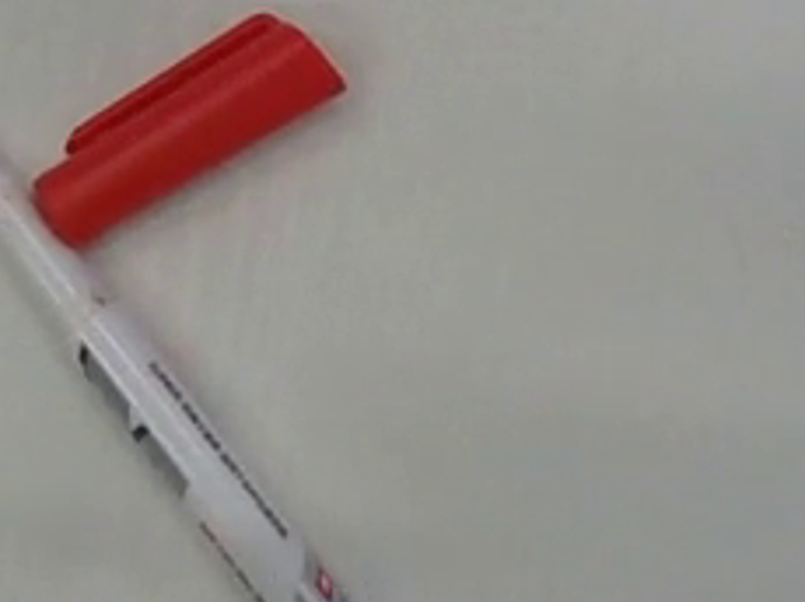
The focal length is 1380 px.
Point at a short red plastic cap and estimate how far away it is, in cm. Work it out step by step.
Location: (260, 75)
Endpoints: (38, 209), (314, 44)
Size in pixels = √((314 - 38)² + (209 - 44)²) = 322 px
Actual size ≈ 4.2 cm
Distance from the camera = focal length · actual size / size in pixels = 1380 · 4.2 / 322 = 18.0 cm
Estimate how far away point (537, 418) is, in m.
0.195
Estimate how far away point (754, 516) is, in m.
0.198
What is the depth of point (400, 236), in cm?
18.9
